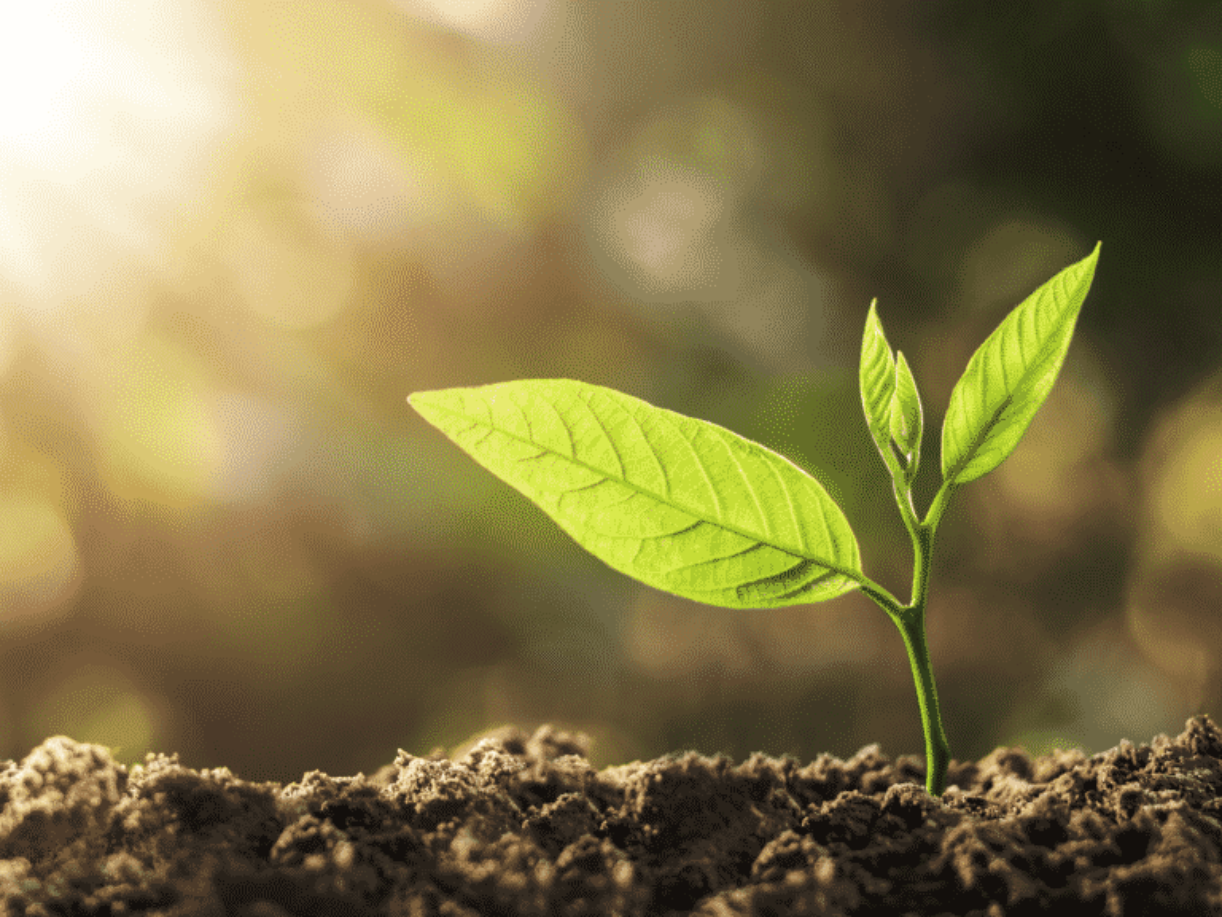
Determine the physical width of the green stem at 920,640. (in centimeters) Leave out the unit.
0.3
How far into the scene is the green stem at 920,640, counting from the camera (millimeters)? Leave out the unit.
142
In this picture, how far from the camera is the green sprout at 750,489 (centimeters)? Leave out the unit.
13.9
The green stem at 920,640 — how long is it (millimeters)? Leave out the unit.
38
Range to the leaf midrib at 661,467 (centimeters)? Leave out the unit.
13.8
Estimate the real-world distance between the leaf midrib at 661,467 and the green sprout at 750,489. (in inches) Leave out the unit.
0.4
